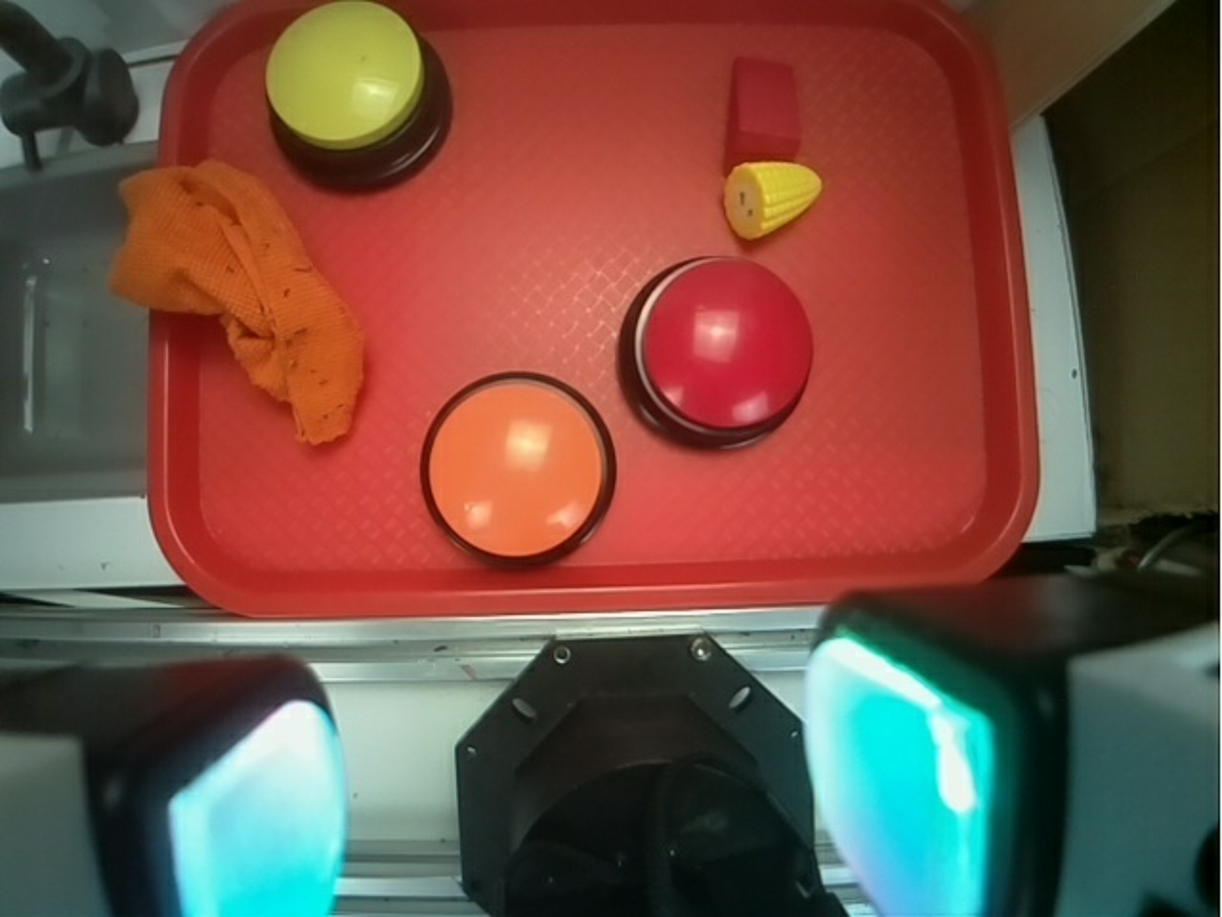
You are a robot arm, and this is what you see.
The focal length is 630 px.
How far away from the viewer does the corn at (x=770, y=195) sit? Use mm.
263 mm

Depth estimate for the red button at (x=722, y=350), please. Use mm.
257 mm

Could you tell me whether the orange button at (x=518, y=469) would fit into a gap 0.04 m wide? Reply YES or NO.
NO

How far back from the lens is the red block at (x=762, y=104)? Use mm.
277 mm

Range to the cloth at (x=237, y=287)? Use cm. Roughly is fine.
23 cm

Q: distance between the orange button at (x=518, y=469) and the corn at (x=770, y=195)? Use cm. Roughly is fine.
16 cm

